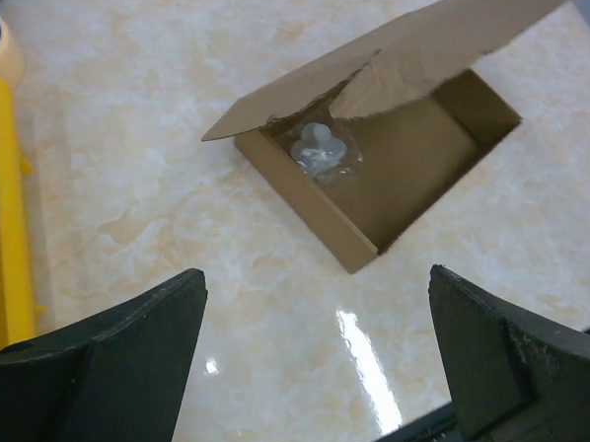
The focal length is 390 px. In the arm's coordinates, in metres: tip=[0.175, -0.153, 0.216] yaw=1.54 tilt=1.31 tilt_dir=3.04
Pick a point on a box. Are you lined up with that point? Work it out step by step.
Box: pixel (424, 118)
Where the gripper would land if lowered vertically: (255, 346)
Offset right in the picture ≈ 0.187 m
Offset up in the picture ≈ 0.276 m
Picture right, in the arm's axes = (cos(yaw), sin(yaw)) = (cos(1.54), sin(1.54)) = (0.031, 1.000)
Picture up, in the arm's axes = (-sin(yaw), cos(yaw)) = (-1.000, 0.031)
Move = offset right · picture right + offset up · picture up = 0.187 · (0.031, 1.000) + 0.276 · (-1.000, 0.031) = (-0.270, 0.196) m
New position = tip + move = (0.175, -0.153) + (-0.270, 0.196) = (-0.095, 0.043) m
Length of the move = √((-0.270)² + 0.196²) = 0.334 m
Lined up (within 0.02 m)? 0.334 ≥ 0.02, so no
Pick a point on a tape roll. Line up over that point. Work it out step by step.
Tape roll: pixel (8, 59)
Where the gripper would land if lowered vertically: (255, 346)
Offset right in the picture ≈ -0.243 m
Offset up in the picture ≈ 0.235 m
Picture right, in the arm's axes = (cos(yaw), sin(yaw)) = (cos(1.54), sin(1.54)) = (0.031, 1.000)
Picture up, in the arm's axes = (-sin(yaw), cos(yaw)) = (-1.000, 0.031)
Move = offset right · picture right + offset up · picture up = -0.243 · (0.031, 1.000) + 0.235 · (-1.000, 0.031) = (-0.243, -0.236) m
New position = tip + move = (0.175, -0.153) + (-0.243, -0.236) = (-0.068, -0.389) m
Length of the move = √((-0.243)² + (-0.236)²) = 0.339 m
Lined up before moving (within 0.02 m)? 0.339 ≥ 0.02, so no
